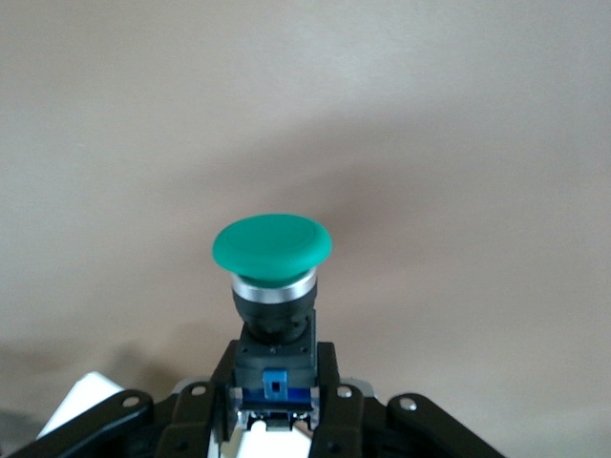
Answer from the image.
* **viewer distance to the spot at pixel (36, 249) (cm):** 39.3
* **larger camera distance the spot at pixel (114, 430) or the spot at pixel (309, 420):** spot at pixel (309, 420)
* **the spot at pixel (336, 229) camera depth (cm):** 36.4
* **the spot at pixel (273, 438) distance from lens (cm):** 41.0
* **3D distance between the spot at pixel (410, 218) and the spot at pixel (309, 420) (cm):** 25.4
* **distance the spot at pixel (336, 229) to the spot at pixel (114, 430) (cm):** 28.2
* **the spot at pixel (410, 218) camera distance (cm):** 35.5
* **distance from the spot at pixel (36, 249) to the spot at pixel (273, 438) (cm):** 33.1
